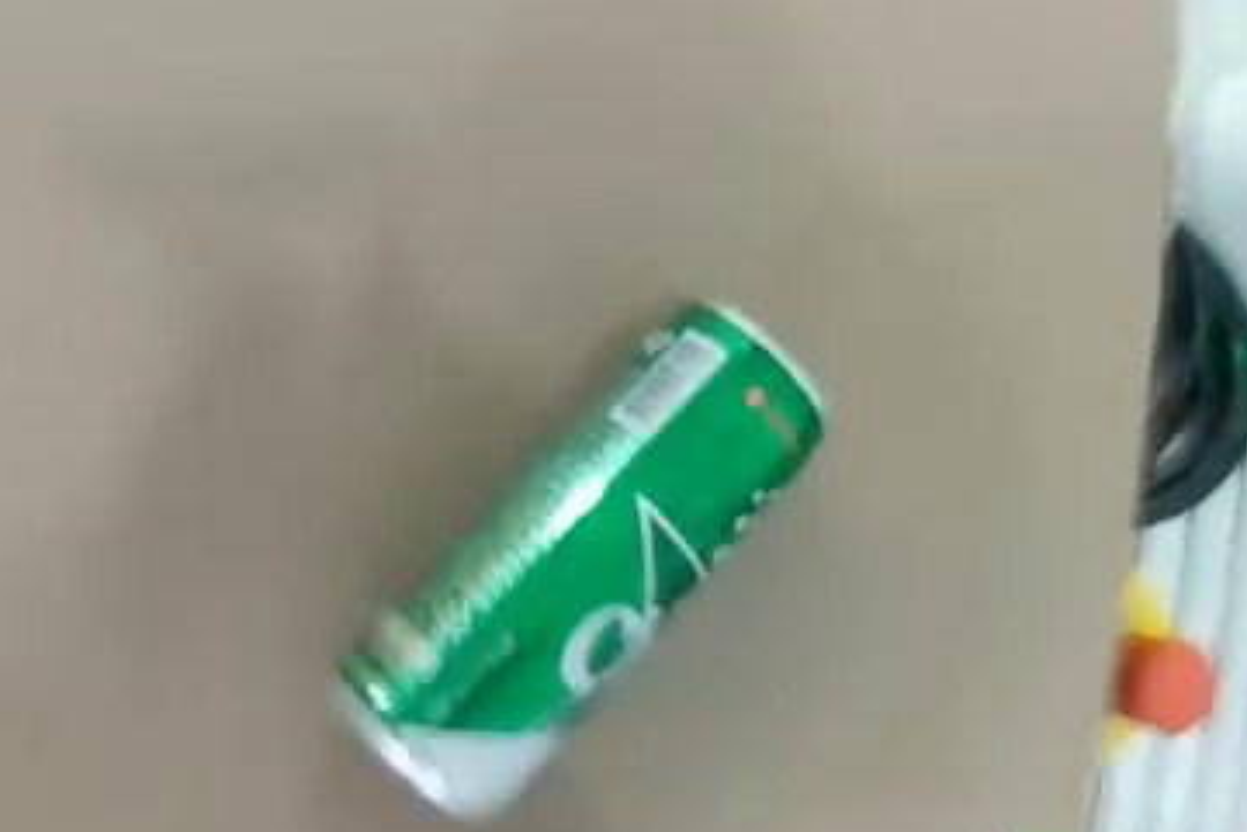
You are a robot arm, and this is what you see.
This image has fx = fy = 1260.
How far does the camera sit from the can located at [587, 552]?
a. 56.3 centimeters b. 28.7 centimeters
b. 28.7 centimeters
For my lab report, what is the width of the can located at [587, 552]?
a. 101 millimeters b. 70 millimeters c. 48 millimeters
c. 48 millimeters
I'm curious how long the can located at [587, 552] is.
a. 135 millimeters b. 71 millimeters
a. 135 millimeters
